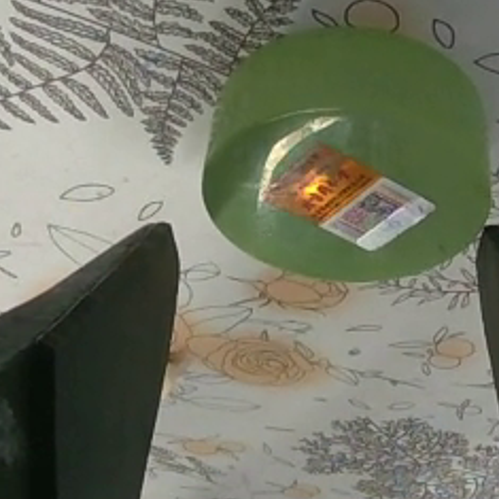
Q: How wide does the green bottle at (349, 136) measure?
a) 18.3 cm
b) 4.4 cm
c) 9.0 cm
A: b
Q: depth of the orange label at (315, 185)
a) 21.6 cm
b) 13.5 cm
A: b
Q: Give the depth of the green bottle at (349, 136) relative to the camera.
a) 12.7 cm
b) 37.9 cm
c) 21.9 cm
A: a
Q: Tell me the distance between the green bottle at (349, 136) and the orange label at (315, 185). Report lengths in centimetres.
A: 1.2 cm
